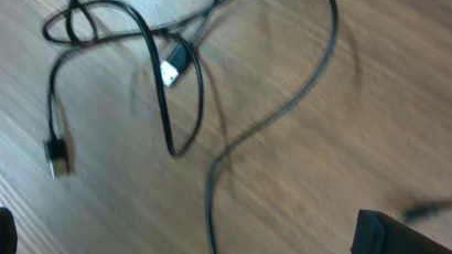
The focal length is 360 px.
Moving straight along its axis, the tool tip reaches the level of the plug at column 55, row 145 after 0.155 metres.
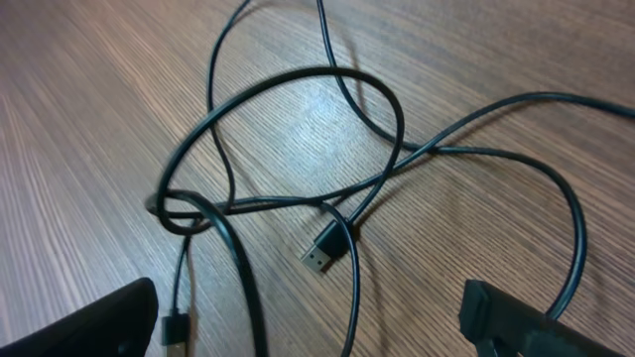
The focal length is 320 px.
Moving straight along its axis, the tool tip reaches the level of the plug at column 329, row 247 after 0.071 metres.
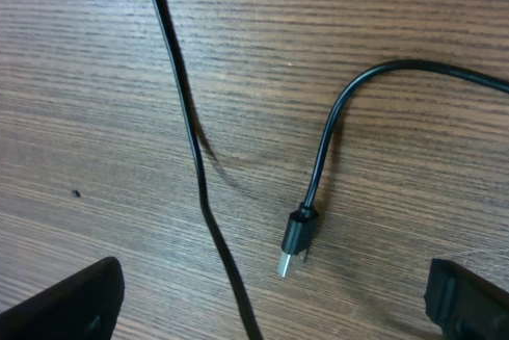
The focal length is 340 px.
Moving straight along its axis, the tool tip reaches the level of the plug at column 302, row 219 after 0.040 metres.
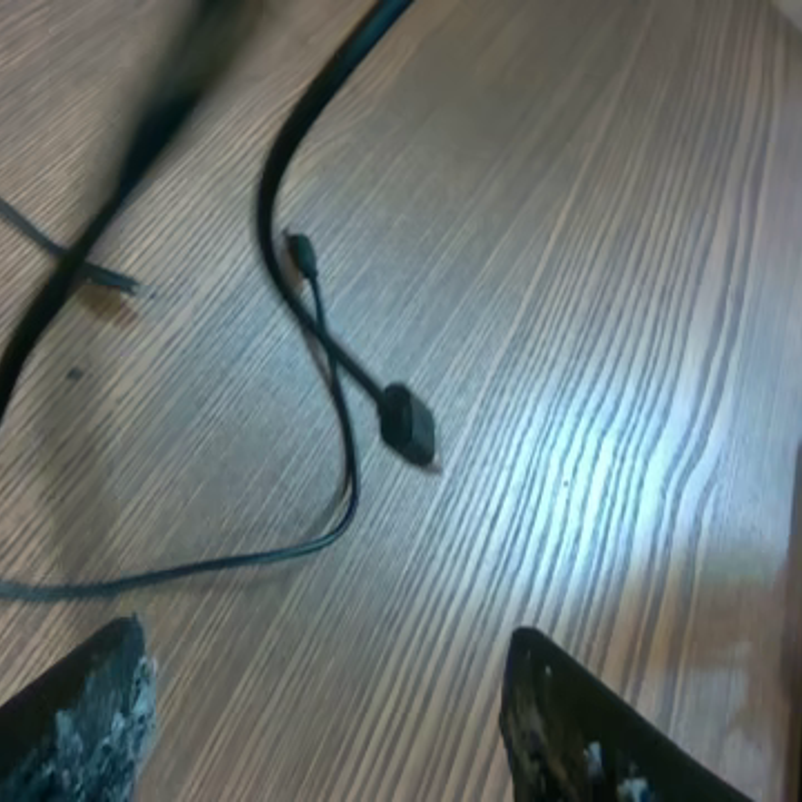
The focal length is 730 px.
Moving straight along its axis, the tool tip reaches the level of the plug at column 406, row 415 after 0.208 metres.
